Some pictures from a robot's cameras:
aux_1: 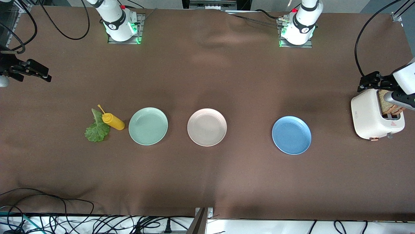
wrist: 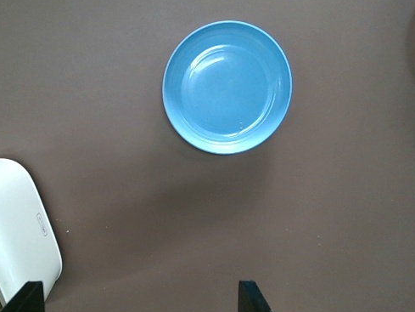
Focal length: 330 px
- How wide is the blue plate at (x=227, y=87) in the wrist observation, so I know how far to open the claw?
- Around 19.8 cm
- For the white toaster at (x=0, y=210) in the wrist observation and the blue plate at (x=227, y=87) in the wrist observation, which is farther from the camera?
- The blue plate
